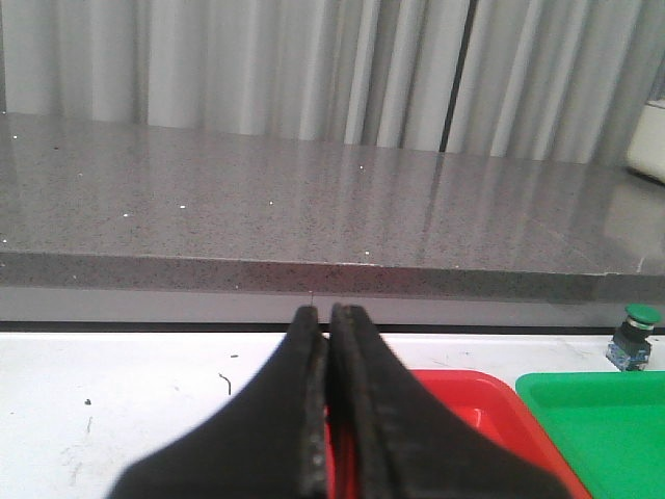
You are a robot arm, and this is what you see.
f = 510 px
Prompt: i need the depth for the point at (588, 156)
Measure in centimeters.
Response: 132.6 cm

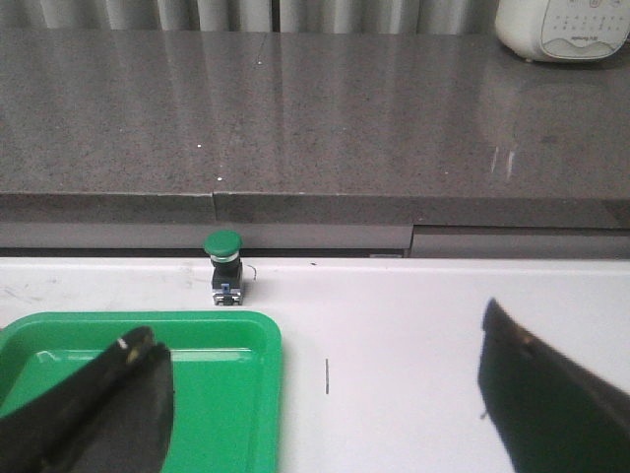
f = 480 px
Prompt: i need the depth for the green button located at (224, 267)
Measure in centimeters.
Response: 49.5 cm

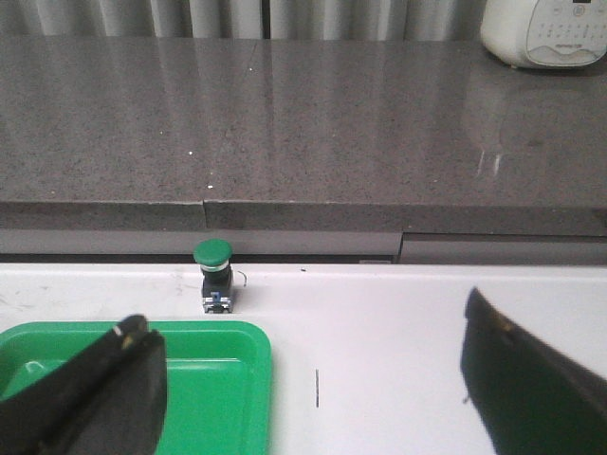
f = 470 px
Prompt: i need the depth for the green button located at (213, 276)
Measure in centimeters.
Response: 47.6 cm

